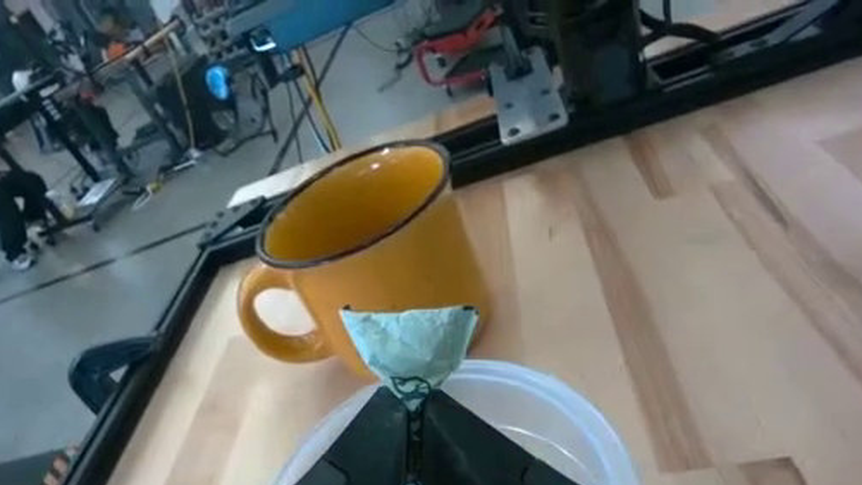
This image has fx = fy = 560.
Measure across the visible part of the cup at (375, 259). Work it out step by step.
Actual size ≈ 13.1 cm
Edge pixels: (238, 299), (466, 233)
Size in the image = √((466 − 238)² + (299 − 233)²) = 237 px
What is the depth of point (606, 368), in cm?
25.8
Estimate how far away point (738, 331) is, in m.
0.243
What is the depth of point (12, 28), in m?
3.580
